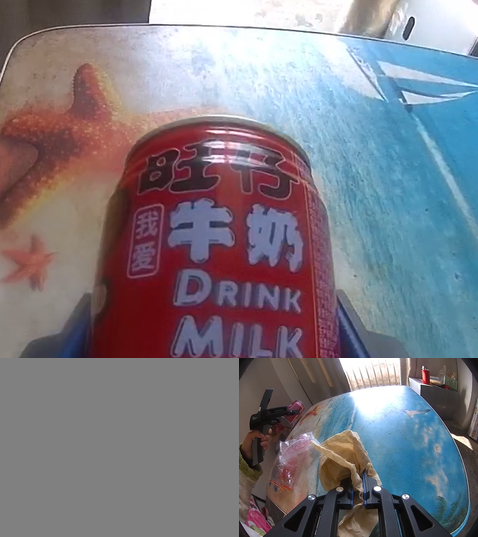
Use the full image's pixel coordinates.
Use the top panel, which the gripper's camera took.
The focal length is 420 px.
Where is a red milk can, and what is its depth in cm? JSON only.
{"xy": [213, 321], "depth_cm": 8.0}
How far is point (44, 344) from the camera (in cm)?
8.8
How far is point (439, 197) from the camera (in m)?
0.27
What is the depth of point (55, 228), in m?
0.22
